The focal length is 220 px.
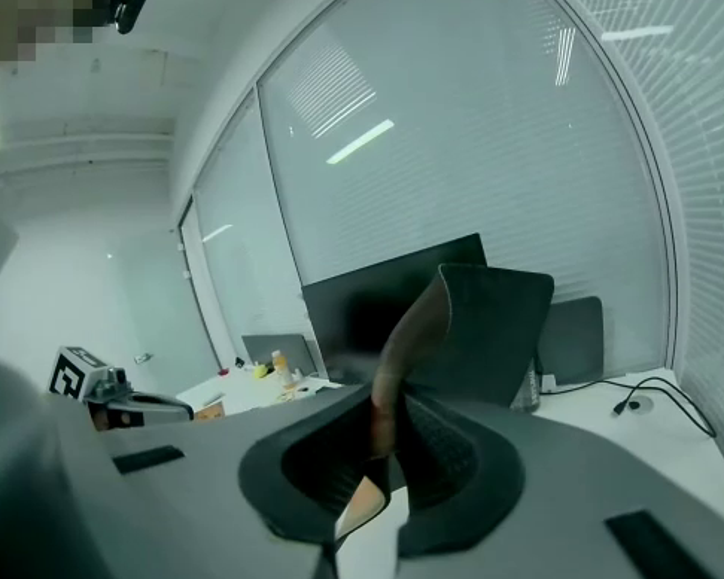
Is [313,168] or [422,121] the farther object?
[313,168]

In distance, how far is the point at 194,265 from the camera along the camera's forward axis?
228.6 centimetres

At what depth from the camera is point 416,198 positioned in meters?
0.617

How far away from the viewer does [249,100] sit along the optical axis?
1029 mm

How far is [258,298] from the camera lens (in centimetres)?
133.1

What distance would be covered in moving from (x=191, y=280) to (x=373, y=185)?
9.166 ft

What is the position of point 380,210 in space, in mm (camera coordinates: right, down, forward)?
(58, -256, 701)

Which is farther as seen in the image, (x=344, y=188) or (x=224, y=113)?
(x=224, y=113)

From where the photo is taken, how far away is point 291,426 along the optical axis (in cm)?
6.9

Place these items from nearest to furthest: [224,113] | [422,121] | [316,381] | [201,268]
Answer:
[422,121]
[316,381]
[224,113]
[201,268]

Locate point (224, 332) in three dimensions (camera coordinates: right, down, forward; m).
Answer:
(-1.327, 0.421, 2.017)

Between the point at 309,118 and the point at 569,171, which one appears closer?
the point at 569,171

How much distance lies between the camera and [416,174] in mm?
597

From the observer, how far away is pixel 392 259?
51.4 cm

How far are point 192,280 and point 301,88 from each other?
2.577m

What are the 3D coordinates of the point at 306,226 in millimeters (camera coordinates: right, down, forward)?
(-241, -264, 933)

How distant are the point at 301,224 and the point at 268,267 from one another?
14.42 inches

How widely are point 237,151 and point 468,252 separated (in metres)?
1.487

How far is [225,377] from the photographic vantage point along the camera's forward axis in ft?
5.092

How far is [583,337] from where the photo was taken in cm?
39.1

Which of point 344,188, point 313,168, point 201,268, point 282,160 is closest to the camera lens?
point 344,188

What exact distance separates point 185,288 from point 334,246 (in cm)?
258.6

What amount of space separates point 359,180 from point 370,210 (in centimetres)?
11.3
